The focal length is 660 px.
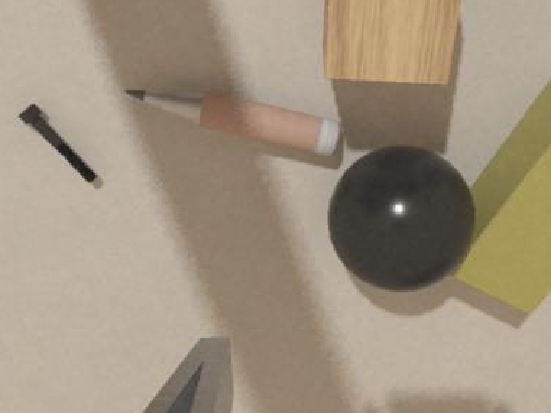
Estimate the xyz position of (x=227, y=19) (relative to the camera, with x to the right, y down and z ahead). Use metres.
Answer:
(-0.020, -0.082, 0.295)

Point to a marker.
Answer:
[248, 119]

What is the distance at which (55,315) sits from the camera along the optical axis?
37.0cm

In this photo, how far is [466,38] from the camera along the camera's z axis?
29.2 centimetres

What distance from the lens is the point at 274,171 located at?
32.5 cm

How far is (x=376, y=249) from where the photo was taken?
0.882 ft

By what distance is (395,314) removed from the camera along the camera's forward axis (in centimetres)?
36.0

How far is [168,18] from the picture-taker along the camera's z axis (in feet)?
0.971

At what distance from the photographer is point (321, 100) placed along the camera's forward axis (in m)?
0.308

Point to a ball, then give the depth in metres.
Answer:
[401, 218], 0.263 metres

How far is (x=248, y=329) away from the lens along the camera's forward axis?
14.52 inches

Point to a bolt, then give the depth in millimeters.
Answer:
(55,142), 316 millimeters
